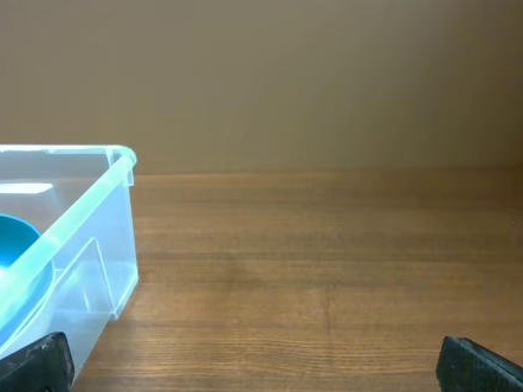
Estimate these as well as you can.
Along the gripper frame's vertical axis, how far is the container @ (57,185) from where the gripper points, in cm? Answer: You'd move 6.2 centimetres down.
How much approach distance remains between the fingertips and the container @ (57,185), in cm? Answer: 28.3 centimetres ahead.
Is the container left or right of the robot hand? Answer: Left, I think.
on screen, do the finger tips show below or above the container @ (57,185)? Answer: In the image, the finger tips are below the container @ (57,185).
